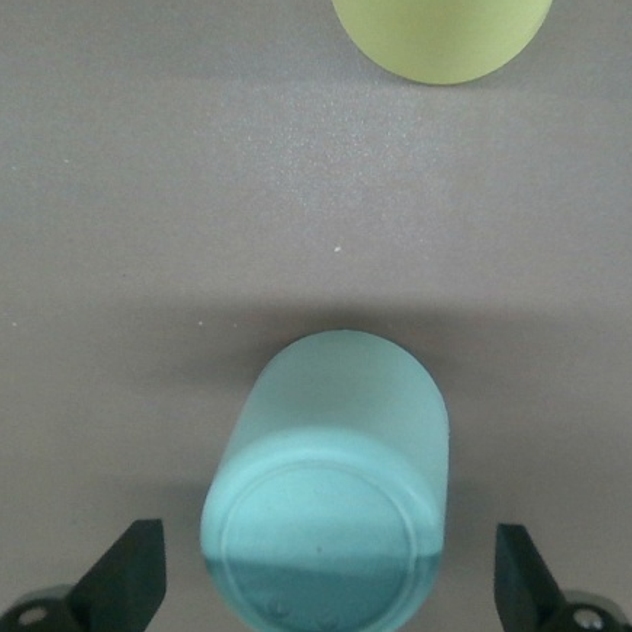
### Tell me the distance from the camera to the mint green cup @ (x=326, y=528). Reply in plain English.
I'd say 123 mm.

### Vertical offset of the mint green cup @ (x=326, y=528) w.r.t. gripper axis, gripper frame. Reply in plain English.
Around 22 mm up, I think.

